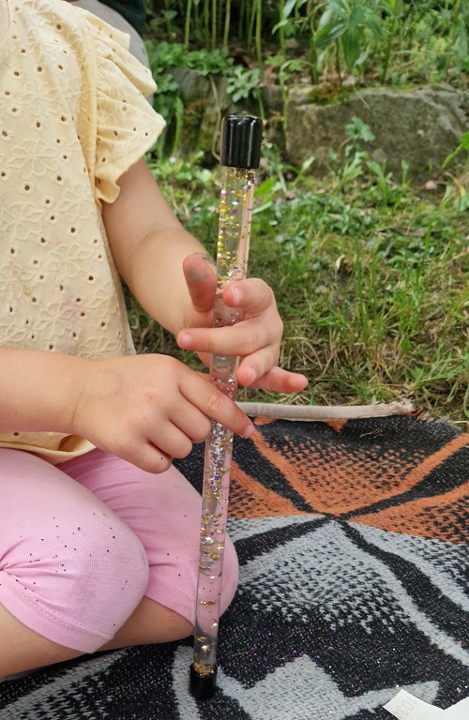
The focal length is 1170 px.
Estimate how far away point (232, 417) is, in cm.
56.6
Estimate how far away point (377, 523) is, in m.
0.787
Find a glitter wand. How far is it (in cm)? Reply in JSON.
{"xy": [223, 378], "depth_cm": 57.7}
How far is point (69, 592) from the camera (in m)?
0.621
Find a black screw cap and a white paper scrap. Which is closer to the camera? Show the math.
Black screw cap: at (241, 142), depth ~ 52.3 cm
White paper scrap: at (412, 708), depth ~ 63.0 cm
Depths: 52.3 < 63.0
Closer to the camera: black screw cap
